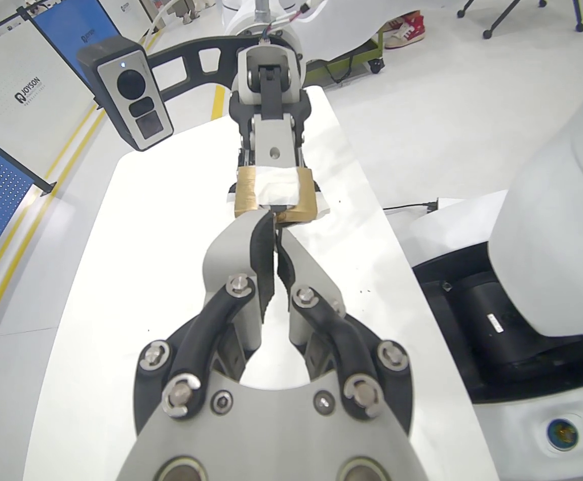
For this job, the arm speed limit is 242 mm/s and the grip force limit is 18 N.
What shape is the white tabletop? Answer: Rectangular
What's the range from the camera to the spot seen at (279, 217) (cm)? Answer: 12.6cm
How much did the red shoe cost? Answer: The photo can't show what the shoe cost.
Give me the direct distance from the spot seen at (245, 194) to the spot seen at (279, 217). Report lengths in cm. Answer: 2.3cm
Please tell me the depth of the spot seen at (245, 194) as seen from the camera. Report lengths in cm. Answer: 13.1cm
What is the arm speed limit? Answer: 242 mm/s
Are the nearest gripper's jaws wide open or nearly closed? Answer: Nearly closed
